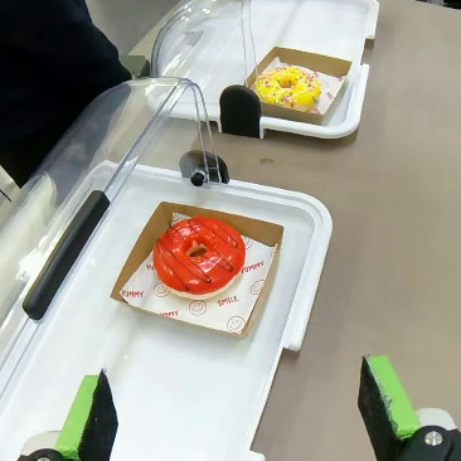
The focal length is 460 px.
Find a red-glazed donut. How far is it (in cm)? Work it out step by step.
Pixel: (198, 255)
Endpoints: (154, 256), (244, 256)
Size in the image = 244 - 154 = 90 px
Actual size ≈ 9.1 cm
Distance = focal length × actual size / size in the image = 460 × 9.1 / 90 = 46.5 cm
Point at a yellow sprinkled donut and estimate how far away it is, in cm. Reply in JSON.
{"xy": [291, 87], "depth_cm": 61.3}
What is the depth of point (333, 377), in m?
0.40
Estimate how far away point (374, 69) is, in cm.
68.5
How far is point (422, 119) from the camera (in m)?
0.60
